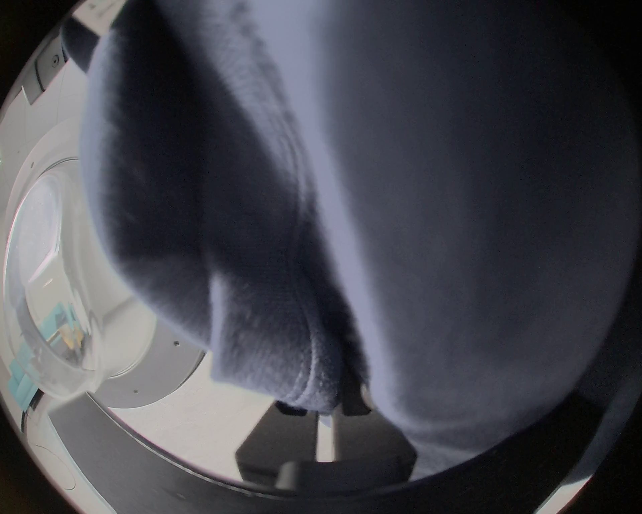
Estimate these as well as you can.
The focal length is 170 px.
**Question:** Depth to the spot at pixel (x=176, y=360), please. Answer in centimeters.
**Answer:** 17.1

